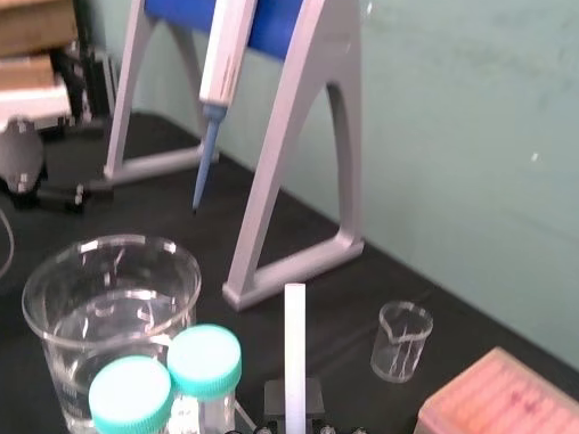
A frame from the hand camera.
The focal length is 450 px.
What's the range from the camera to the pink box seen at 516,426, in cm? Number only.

26.9

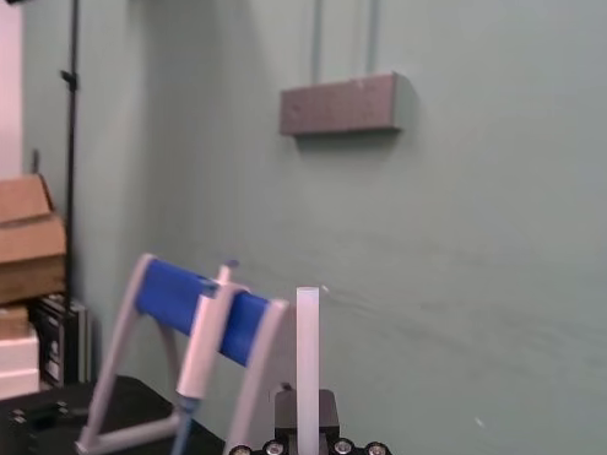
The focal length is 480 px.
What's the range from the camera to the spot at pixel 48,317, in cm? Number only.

167.9

